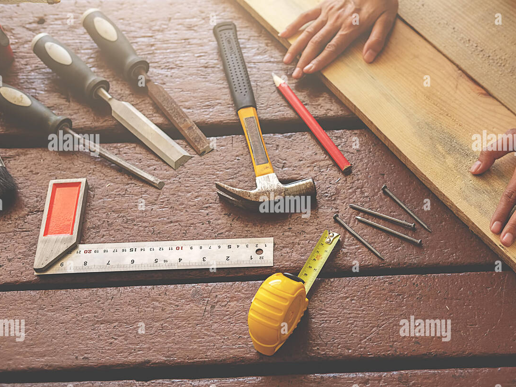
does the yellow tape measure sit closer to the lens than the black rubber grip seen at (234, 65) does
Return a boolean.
true
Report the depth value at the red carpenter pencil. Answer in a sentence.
The depth is 66.3 cm.
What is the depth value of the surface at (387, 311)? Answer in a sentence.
It's about 57.3 cm away.
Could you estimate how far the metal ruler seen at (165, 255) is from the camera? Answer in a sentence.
The depth is 60.1 cm.
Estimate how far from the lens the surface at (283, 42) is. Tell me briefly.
Depth: 72.9 cm.
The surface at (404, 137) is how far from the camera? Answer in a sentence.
I'd say 64.5 cm.
